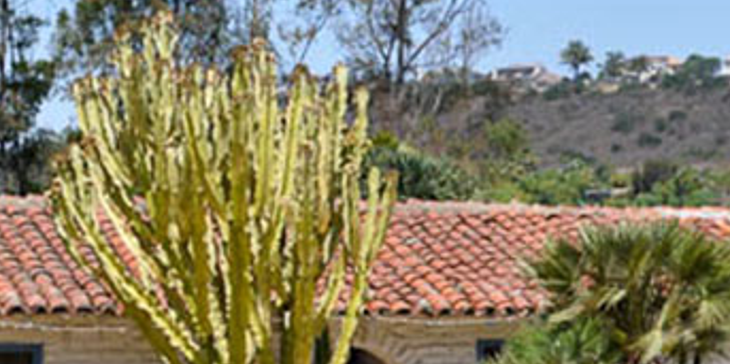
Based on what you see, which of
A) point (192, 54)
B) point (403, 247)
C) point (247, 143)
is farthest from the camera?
point (192, 54)

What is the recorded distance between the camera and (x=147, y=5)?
39.5 metres

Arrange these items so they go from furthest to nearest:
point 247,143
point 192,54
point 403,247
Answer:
1. point 192,54
2. point 403,247
3. point 247,143

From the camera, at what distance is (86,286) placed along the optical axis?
17594 millimetres

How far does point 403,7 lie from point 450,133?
4159 millimetres

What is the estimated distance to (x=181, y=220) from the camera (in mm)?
15970

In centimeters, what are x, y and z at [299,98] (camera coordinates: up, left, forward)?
(83, 66, 1637)

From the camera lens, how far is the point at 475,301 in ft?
60.2

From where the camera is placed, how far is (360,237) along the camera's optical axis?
16.9 meters

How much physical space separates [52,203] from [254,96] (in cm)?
249

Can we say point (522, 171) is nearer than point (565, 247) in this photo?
No

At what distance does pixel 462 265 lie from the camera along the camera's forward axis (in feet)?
64.6

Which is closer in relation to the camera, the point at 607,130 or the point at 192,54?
the point at 192,54

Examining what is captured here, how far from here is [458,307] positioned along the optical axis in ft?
59.4

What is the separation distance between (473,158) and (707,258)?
27849 mm

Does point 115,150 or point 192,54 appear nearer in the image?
point 115,150

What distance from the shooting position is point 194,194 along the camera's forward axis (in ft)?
51.9

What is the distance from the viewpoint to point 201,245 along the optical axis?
15846 mm

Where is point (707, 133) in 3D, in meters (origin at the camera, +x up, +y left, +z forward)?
(2.07, -14.57, 70.37)

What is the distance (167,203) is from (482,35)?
27835mm

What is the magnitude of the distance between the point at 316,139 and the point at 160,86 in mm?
1636

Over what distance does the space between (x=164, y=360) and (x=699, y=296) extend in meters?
5.41

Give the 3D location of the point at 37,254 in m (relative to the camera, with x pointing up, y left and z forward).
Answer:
(-0.82, 3.74, 18.54)
